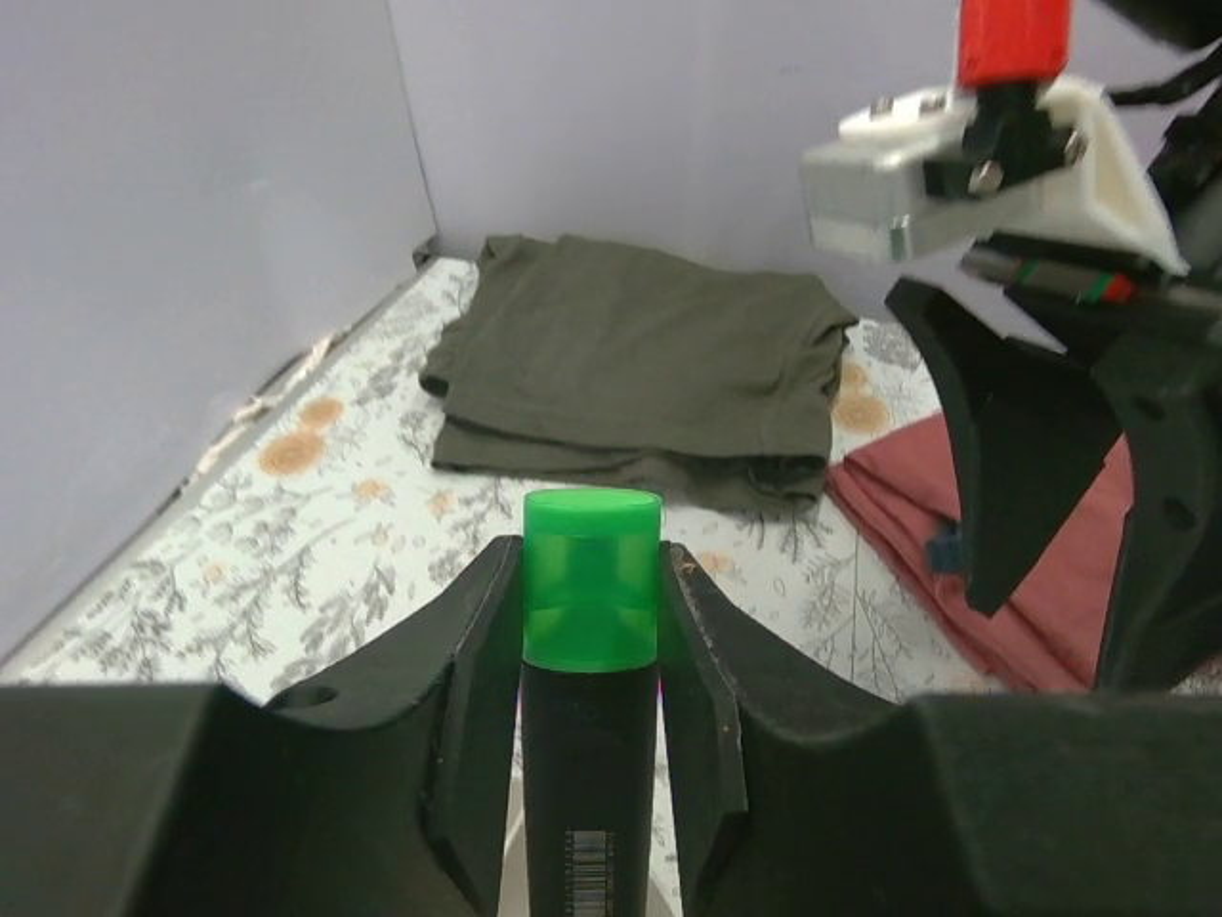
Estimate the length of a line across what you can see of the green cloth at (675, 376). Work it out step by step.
Physical size ≈ 24.7 cm
Edge pixels: (441, 342), (830, 399)
Apparent size = √((830 − 441)² + (399 − 342)²) = 393 px
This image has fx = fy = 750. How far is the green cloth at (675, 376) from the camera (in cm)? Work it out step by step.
Distance from the camera = focal length × physical size / apparent size = 750 × 24.7 / 393 = 47.1 cm
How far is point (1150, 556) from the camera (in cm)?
18.3
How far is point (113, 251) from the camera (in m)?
0.414
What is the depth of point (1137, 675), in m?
0.202
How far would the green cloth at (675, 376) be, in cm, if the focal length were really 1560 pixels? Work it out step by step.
Distance from the camera = focal length × physical size / apparent size = 1560 × 24.7 / 393 = 98.0 cm
